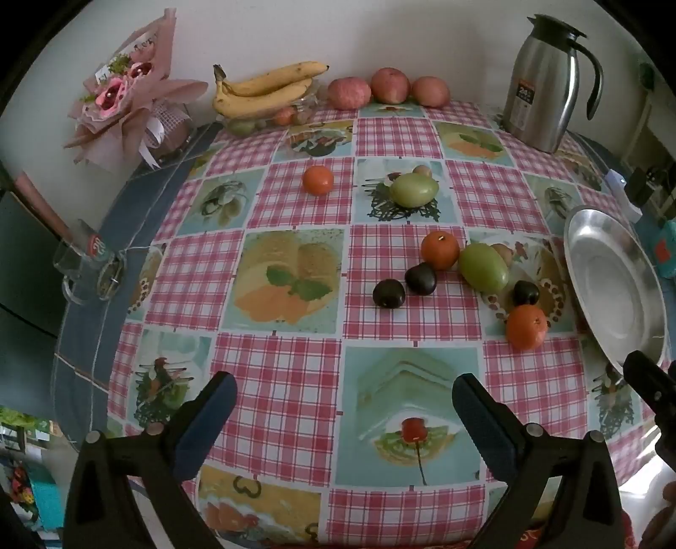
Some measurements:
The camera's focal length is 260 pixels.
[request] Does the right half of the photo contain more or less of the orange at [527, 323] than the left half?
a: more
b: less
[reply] a
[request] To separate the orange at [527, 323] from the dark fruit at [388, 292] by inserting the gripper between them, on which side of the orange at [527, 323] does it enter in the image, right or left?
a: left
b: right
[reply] a
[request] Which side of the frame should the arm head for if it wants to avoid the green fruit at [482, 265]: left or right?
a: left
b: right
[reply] a
